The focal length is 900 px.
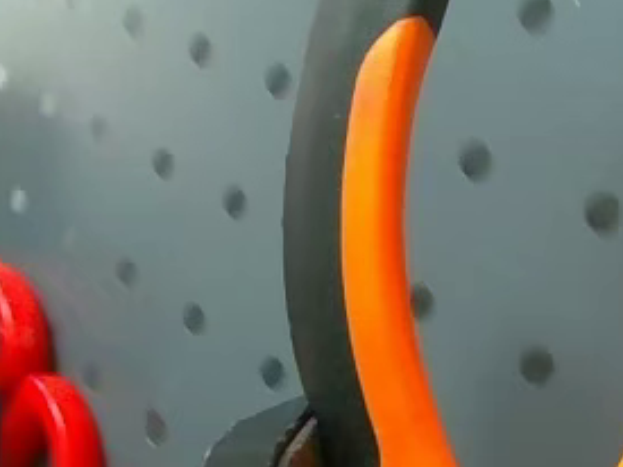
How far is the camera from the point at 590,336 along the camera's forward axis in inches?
5.11

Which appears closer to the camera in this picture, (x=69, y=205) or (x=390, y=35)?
(x=390, y=35)

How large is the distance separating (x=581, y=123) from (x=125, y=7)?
0.120m

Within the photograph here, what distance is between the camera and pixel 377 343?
3.37 inches

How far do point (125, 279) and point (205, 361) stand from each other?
0.032m

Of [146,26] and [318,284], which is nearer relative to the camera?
[318,284]

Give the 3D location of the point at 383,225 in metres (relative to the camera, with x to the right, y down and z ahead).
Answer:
(0.007, -0.001, 0.088)

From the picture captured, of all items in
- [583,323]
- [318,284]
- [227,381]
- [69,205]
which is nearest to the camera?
[318,284]

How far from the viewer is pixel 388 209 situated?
0.088 meters

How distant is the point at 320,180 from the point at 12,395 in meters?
0.139

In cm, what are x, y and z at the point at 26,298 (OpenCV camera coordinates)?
(-6.3, 1.5, 21.4)

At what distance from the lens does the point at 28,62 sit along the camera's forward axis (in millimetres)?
239

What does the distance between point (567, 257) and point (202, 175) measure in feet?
0.274

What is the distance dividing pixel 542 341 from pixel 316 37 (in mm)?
65

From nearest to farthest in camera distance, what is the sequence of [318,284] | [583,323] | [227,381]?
[318,284], [583,323], [227,381]

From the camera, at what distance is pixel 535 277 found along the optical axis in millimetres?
138

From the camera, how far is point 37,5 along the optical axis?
239mm

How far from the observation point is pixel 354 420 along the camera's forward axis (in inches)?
3.35

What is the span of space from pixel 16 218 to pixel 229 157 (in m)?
0.074

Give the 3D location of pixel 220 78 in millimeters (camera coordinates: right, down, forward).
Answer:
(-18, -31, 191)

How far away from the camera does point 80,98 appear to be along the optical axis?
22.4 cm

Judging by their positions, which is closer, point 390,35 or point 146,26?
point 390,35

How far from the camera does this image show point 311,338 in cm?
8.8
